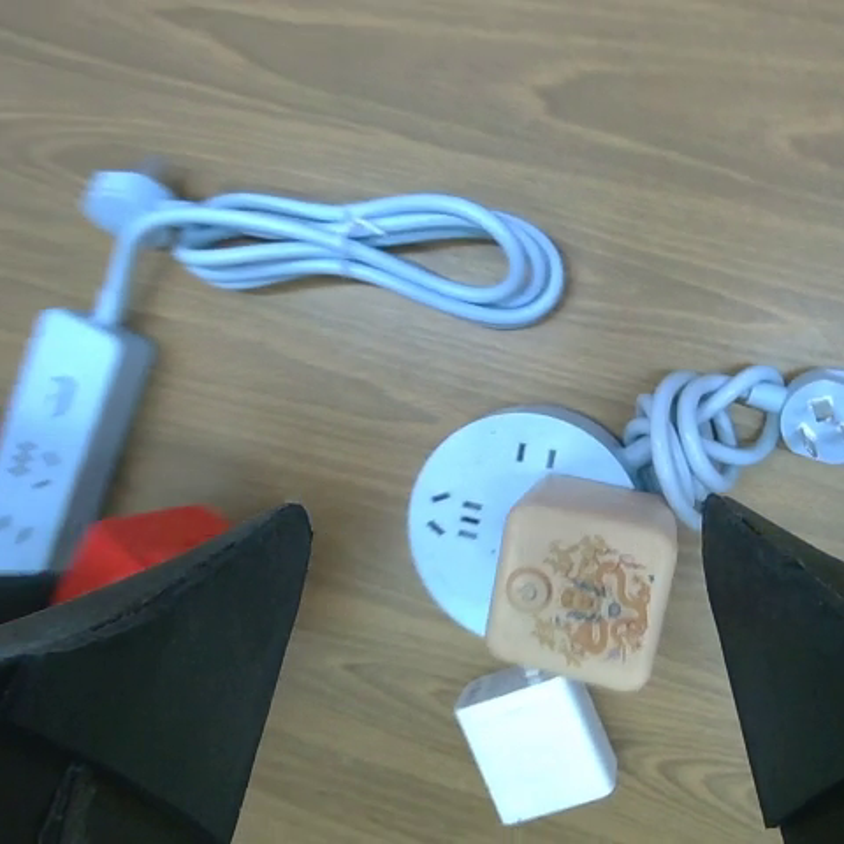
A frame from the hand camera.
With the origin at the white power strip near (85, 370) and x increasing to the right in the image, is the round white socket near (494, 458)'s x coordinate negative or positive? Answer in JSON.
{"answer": "positive"}
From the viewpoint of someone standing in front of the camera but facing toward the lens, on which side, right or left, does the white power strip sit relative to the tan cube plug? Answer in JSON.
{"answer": "right"}
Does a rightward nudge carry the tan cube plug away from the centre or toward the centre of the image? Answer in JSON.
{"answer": "away from the centre"}
